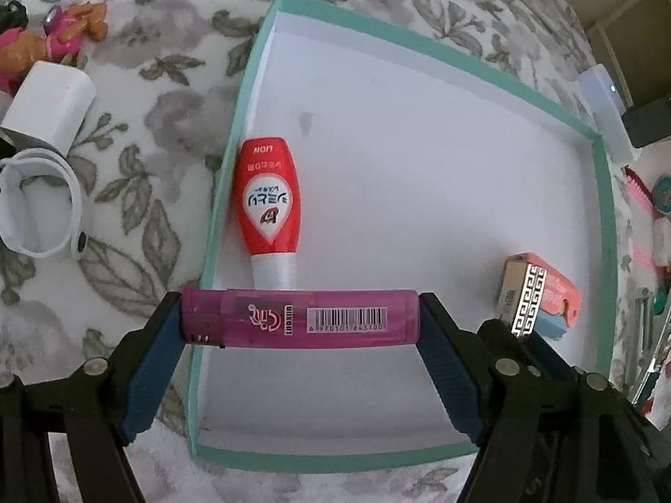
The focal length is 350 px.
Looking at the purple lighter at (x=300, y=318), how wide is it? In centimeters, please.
1.9
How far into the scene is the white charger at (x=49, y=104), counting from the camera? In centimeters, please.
13.4
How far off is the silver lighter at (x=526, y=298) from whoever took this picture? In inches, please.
6.0
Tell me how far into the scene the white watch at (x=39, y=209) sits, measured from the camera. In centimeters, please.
14.6
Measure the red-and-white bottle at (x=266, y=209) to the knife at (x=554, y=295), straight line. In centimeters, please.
18.5
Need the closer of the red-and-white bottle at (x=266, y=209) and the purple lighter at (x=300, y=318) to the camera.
purple lighter
